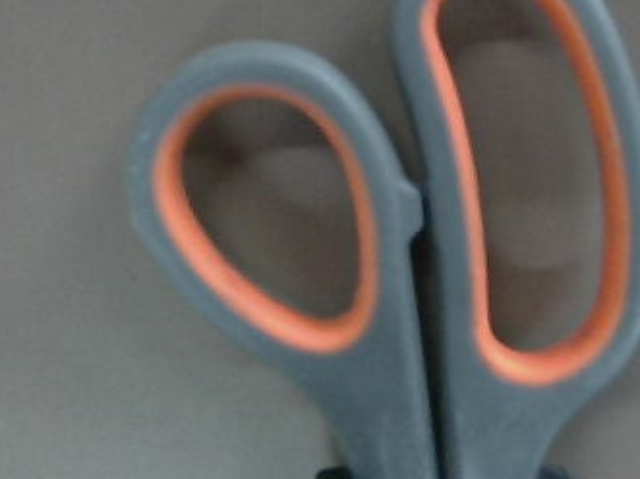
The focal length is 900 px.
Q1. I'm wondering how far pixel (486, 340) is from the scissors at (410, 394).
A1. Around 0.015 metres.

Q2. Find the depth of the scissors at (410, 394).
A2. 0.137 metres, roughly.

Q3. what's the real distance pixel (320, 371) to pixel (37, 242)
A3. About 0.054 metres, straight-line.

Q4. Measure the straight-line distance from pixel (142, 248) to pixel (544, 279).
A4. Just about 0.069 metres.

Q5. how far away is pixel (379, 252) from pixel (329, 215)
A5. About 0.014 metres.

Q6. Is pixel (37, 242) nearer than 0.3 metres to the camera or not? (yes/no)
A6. yes

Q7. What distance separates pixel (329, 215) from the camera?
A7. Estimated at 0.147 metres.

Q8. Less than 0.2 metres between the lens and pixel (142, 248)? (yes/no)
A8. yes

